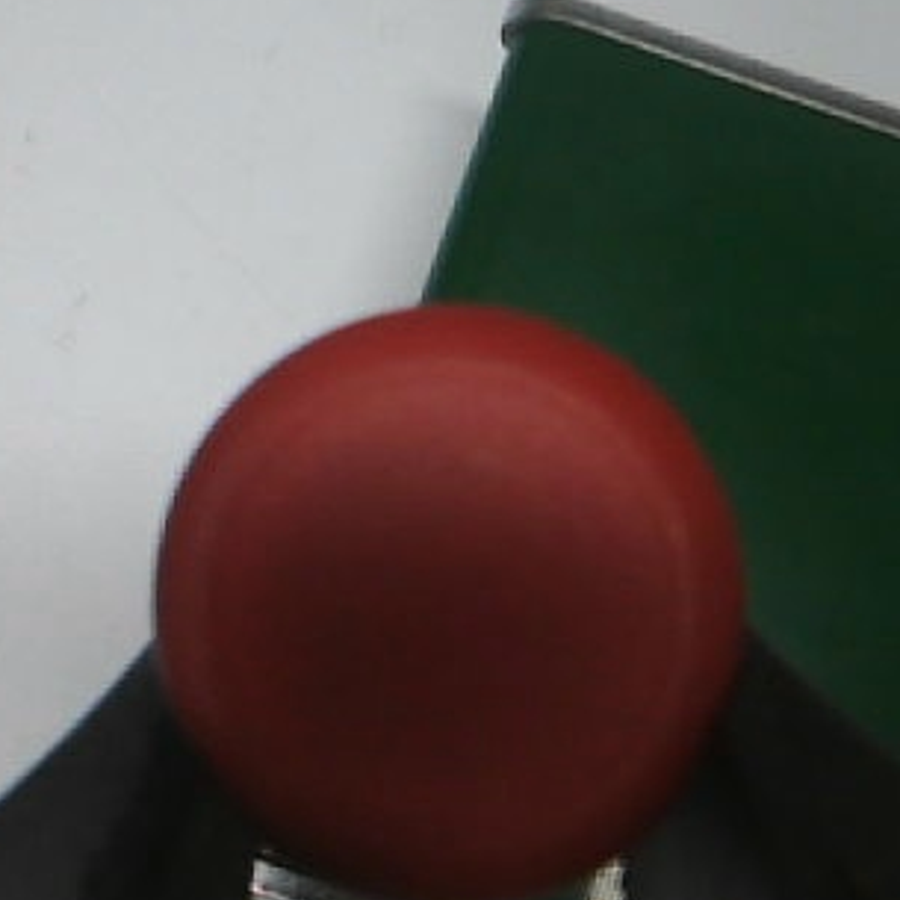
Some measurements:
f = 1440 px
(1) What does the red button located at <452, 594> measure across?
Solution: about 3.8 cm
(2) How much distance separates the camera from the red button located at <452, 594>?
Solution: about 9.2 cm
